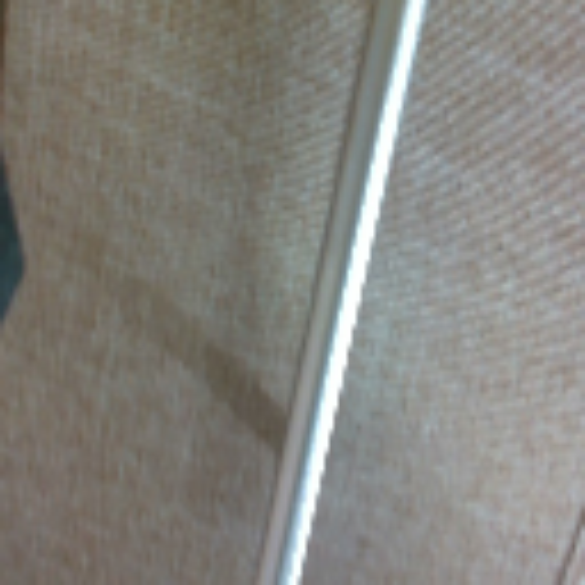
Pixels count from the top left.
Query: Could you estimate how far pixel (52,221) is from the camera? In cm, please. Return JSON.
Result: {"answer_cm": 15.8}
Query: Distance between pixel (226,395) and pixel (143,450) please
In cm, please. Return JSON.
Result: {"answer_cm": 3.0}
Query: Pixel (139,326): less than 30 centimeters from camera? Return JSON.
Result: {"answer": true}
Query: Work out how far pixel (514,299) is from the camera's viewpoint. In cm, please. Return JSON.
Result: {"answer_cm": 15.2}
